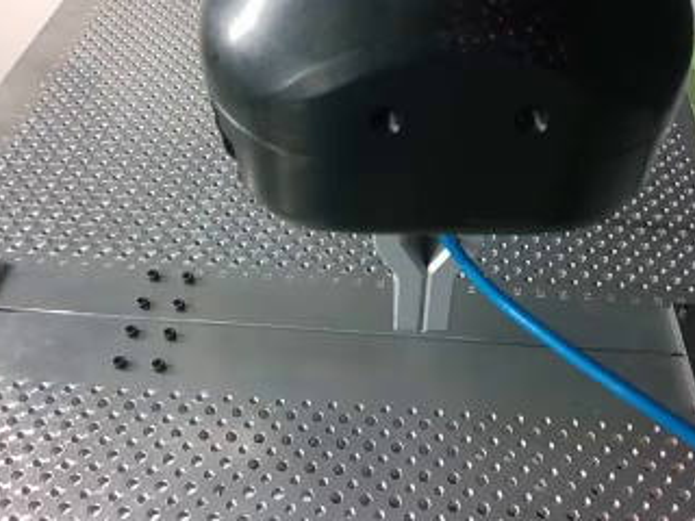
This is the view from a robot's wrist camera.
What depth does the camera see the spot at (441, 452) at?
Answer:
0.469 metres or so.
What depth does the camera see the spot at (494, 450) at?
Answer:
0.471 metres or so.
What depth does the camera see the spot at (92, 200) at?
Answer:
0.651 metres or so.
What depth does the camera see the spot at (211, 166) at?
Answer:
0.684 metres or so.
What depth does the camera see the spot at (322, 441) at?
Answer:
0.476 metres or so.
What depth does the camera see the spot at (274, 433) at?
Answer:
0.481 metres or so.
